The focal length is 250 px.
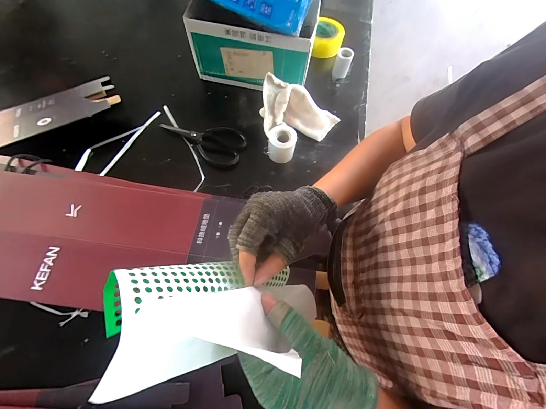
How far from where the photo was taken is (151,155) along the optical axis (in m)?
0.607

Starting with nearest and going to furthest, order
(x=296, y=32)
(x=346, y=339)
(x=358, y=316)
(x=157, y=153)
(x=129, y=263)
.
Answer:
(x=358, y=316), (x=346, y=339), (x=129, y=263), (x=296, y=32), (x=157, y=153)

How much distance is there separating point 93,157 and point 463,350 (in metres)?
0.739

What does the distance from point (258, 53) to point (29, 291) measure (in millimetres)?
640

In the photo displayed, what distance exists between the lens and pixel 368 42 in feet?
2.805

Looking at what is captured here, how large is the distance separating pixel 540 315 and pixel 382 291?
122 mm

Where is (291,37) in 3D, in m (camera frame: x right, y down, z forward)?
(0.042, -0.376, 0.568)

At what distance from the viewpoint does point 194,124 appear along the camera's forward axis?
30.51 inches

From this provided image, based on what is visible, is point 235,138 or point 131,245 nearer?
point 131,245

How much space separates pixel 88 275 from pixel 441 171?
1.571 ft

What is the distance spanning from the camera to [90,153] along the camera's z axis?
604 mm

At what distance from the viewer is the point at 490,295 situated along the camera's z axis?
0.176 meters

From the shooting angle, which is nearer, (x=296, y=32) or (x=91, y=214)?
(x=91, y=214)

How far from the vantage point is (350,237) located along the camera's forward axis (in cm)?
33.2

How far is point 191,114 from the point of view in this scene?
749mm

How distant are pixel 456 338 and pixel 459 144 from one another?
0.519 feet

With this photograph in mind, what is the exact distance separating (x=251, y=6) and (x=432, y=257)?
563mm

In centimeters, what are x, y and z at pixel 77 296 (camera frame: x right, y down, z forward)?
(-28.8, 13.5, 37.3)

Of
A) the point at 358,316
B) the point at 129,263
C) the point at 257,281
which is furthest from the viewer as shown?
the point at 129,263

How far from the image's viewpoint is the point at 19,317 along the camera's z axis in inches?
17.76

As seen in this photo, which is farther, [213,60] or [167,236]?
[213,60]

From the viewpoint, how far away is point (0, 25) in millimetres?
815

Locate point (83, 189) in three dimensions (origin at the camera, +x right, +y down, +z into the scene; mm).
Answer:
(-331, -26, 441)
